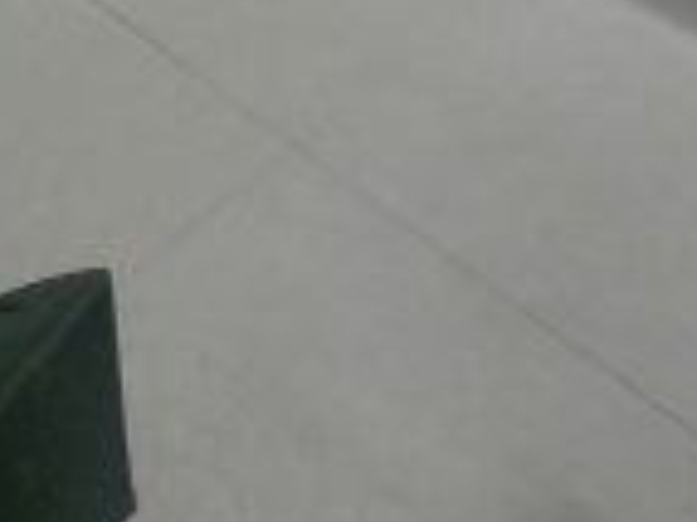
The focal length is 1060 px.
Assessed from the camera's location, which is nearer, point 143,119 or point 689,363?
point 689,363

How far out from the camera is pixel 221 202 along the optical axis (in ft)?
0.590

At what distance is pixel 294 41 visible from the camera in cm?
20.1

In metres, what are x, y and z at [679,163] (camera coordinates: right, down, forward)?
(0.057, -0.017, 0.177)

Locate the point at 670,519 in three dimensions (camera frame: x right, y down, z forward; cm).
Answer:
(4.4, 3.5, 14.2)

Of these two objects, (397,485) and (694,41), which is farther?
(694,41)

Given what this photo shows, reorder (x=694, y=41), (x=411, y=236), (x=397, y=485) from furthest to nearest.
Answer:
(x=694, y=41) > (x=411, y=236) > (x=397, y=485)

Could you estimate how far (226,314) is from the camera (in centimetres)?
16.7

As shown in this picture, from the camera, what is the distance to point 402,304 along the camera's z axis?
16.5cm

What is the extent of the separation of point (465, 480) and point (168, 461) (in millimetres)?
43

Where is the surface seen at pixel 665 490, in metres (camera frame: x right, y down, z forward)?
(0.044, 0.032, 0.144)

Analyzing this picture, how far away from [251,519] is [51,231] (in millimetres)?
63

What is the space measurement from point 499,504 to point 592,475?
0.045 feet

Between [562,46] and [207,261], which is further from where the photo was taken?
[562,46]

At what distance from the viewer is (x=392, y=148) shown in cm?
18.4

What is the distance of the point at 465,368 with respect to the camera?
158 millimetres

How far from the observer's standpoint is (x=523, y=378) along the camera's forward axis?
156 mm

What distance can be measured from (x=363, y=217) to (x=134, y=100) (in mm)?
51

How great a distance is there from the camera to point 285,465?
0.496 feet

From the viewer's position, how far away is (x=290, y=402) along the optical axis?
0.157 metres

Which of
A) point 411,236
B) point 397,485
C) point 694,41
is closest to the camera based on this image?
point 397,485

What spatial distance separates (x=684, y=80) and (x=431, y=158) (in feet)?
0.161

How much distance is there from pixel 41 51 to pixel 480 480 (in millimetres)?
118
